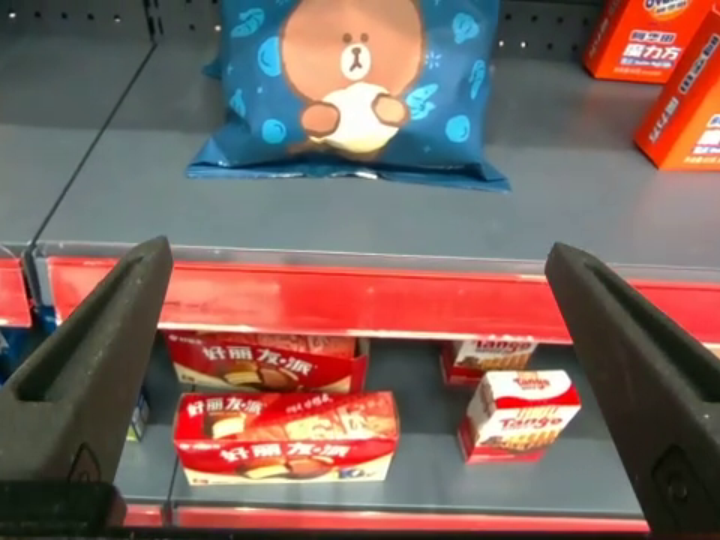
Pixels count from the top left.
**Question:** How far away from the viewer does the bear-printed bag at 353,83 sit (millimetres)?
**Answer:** 290

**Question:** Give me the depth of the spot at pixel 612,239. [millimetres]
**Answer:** 306

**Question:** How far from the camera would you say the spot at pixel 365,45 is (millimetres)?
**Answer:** 285

